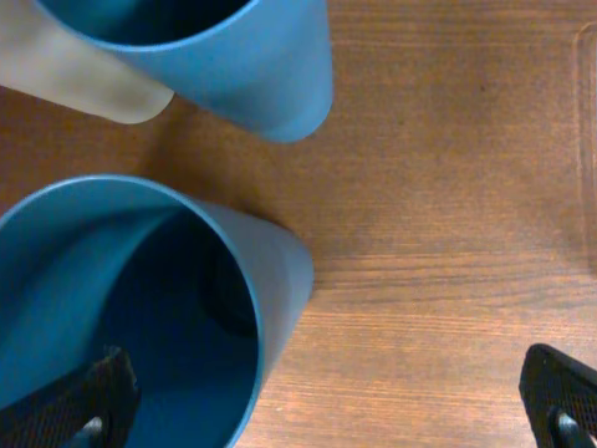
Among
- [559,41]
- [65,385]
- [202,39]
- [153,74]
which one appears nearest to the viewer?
[65,385]

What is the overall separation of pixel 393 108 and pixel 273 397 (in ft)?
0.692

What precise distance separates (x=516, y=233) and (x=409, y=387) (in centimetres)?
12.2

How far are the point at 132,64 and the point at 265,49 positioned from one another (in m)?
0.041

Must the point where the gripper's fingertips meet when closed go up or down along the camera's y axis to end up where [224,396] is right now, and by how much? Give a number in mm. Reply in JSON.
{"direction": "down", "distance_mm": 36}

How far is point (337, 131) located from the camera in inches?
10.66

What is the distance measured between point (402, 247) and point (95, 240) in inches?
6.94

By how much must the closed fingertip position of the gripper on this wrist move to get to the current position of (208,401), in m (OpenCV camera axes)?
(-0.042, 0.036, 0.067)

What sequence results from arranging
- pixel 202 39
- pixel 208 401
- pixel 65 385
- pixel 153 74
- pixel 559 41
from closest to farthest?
pixel 65 385, pixel 202 39, pixel 153 74, pixel 208 401, pixel 559 41

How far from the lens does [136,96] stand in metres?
0.260

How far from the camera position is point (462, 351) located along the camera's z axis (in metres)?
0.253

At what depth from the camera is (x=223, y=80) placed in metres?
0.138

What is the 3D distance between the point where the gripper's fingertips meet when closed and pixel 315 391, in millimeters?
193

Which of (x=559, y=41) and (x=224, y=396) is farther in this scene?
(x=559, y=41)

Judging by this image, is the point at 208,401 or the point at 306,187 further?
the point at 306,187

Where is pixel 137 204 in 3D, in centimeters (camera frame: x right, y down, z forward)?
(-6.0, -0.7, 15.7)

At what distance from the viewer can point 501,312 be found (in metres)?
0.248

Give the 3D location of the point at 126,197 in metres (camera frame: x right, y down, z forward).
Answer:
(-0.057, -0.009, 0.139)

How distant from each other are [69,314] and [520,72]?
27.9cm

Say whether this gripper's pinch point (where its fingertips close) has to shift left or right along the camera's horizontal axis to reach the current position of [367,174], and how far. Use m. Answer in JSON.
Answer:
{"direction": "right", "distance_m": 0.039}

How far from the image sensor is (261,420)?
0.278 meters

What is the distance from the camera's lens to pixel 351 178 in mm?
268

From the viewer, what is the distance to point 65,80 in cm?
20.4

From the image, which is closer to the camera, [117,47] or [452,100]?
[117,47]

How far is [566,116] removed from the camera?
0.794ft

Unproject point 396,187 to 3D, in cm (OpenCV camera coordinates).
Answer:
(6.5, -2.4, 26.2)

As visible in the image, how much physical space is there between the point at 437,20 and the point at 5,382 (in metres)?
0.288
